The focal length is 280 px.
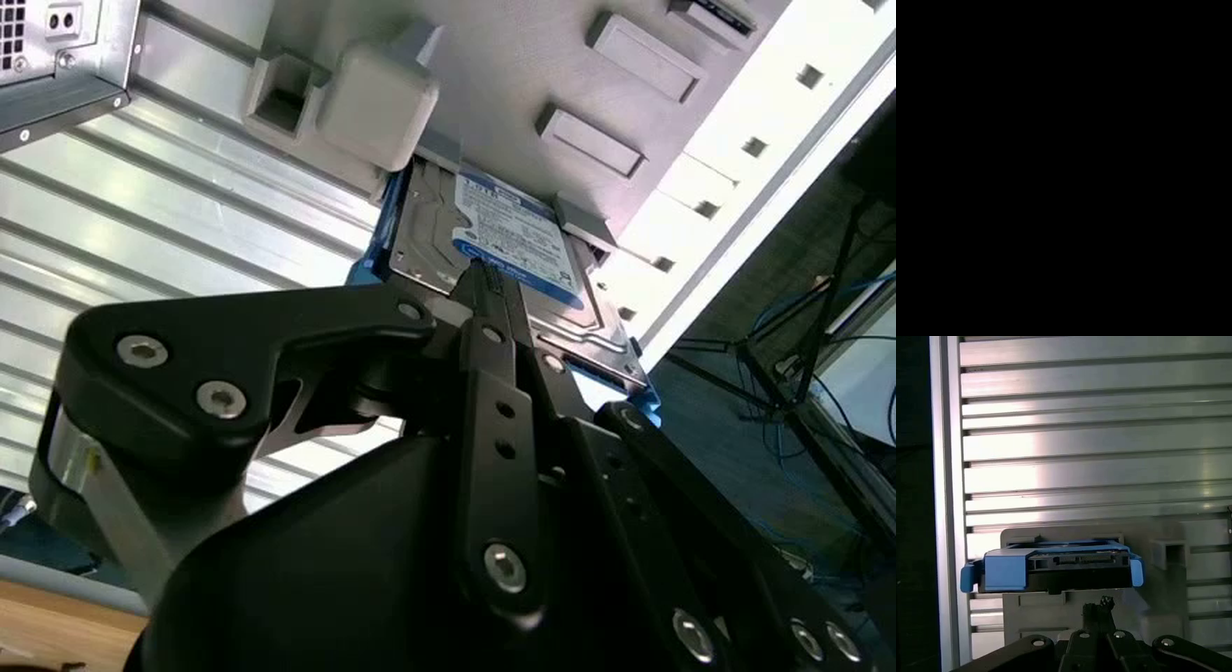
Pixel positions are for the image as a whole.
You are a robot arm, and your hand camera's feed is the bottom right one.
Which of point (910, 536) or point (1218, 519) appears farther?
point (910, 536)

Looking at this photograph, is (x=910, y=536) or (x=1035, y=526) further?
(x=910, y=536)

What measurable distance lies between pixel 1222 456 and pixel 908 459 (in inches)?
48.05

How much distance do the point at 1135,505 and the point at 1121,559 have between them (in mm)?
166

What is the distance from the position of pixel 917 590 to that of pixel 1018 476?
106.9 centimetres

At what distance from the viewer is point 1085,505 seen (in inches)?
13.21

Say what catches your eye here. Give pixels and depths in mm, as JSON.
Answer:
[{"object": "disk", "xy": [1056, 568], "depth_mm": 179}]

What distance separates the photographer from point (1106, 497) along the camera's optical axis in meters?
0.334

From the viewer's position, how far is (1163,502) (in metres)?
0.330

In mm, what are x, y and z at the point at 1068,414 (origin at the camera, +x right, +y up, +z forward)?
(6, 110, 342)

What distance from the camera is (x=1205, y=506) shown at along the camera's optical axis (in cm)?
32.6

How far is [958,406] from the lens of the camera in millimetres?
351

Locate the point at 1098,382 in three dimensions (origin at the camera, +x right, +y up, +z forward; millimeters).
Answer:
(43, 151, 341)

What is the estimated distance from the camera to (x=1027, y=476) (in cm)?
34.1

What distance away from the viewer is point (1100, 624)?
133mm

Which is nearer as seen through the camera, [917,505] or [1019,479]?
[1019,479]

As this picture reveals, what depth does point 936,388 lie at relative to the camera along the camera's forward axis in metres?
0.352

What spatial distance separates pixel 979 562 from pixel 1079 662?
11.6 centimetres
